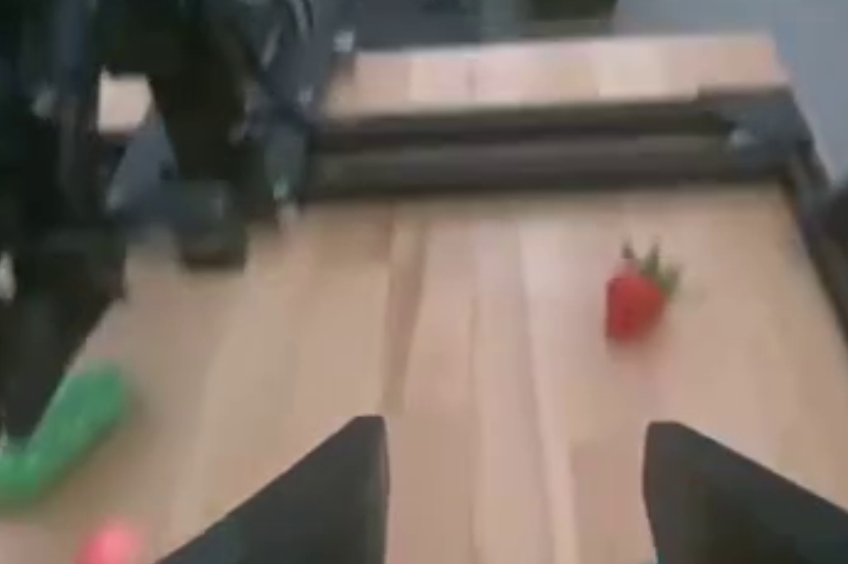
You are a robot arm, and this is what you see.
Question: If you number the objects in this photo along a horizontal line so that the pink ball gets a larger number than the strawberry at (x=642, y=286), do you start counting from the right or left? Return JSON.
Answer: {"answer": "right"}

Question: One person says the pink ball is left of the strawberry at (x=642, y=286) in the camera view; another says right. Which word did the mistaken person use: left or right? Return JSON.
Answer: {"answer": "right"}

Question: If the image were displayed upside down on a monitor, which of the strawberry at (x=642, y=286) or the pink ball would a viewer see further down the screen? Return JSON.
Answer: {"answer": "the strawberry"}

